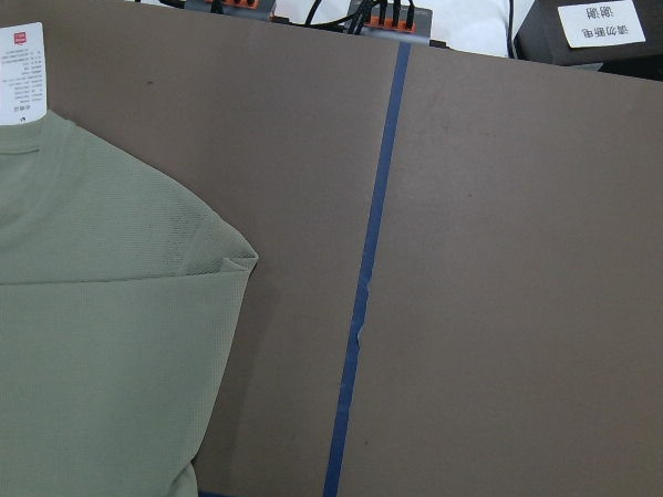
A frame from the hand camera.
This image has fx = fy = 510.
How far does the spot at pixel [501, 189] lie from the point of view of this shot?
Options: 43 cm | 29 cm
Answer:
43 cm
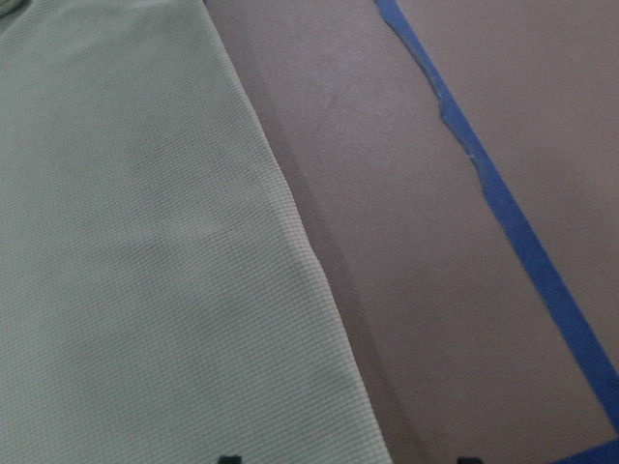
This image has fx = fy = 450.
How far does the spot at pixel [355, 24] lie from the point of view of this shot?
Options: 23 cm | 12 cm | 42 cm
Answer:
23 cm
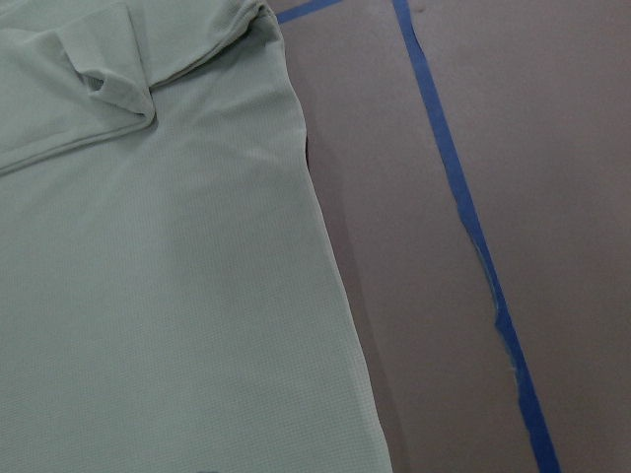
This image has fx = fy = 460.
How far does the spot at pixel [473, 135] lie from the point of view of this shot?
Options: 28 cm | 44 cm
Answer:
28 cm
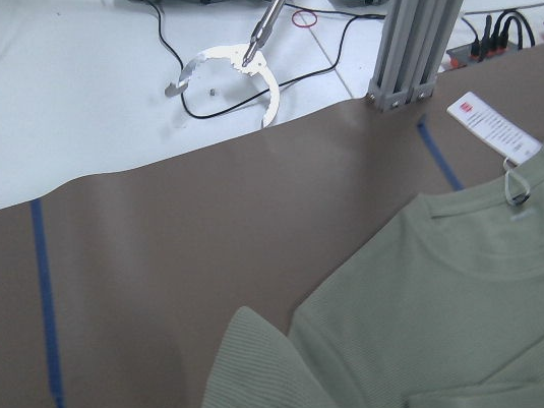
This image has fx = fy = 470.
How far does the spot at pixel [479, 393] lie from the point of view of this shot?
Options: 23 cm | 37 cm
Answer:
37 cm
